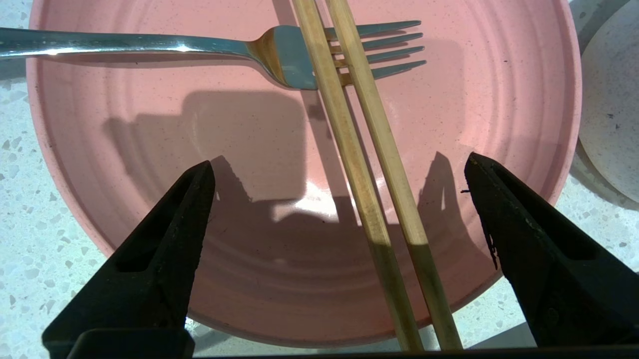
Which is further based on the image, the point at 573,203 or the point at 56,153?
the point at 573,203

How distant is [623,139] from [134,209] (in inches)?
7.83

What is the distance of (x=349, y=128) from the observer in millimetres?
113

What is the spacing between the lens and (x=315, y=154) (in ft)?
0.464

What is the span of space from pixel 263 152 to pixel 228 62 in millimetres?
42

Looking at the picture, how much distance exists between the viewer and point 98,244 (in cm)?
10.7

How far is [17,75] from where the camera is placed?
0.137m

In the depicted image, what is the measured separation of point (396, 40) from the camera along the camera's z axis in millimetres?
146

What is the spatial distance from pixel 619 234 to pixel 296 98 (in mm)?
173

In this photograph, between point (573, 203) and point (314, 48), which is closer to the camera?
point (314, 48)

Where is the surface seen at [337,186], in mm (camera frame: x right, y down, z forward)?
(8, 1, 141)

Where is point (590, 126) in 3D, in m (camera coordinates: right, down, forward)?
(0.119, -0.025, 0.141)

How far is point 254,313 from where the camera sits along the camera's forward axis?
0.386 feet

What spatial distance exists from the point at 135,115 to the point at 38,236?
2.75 inches

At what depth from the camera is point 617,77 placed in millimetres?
123

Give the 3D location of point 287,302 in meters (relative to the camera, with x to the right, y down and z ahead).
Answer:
(-0.012, 0.046, 0.124)

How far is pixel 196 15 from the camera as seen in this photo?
0.138 m

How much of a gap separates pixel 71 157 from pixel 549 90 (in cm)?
18.5

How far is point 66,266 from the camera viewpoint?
0.459 feet

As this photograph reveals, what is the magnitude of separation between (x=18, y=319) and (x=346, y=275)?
0.140m
